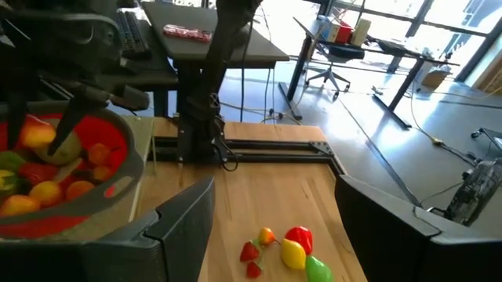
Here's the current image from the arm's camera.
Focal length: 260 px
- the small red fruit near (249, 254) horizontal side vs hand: Left
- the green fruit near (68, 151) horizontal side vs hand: Left
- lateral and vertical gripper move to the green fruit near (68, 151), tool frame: Left by 0.25 metres and down by 0.07 metres
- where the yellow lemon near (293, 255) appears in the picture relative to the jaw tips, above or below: Below
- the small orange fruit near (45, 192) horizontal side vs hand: Left
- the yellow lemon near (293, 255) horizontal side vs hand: Right
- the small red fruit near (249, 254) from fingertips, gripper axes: Left by 0.02 metres, down by 0.30 metres and forward by 0.26 metres
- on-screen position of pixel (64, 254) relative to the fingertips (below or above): Below
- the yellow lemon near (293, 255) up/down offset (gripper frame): Down by 0.31 metres
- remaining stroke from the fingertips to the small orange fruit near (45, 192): 0.14 metres
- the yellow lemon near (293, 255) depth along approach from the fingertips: 0.27 metres
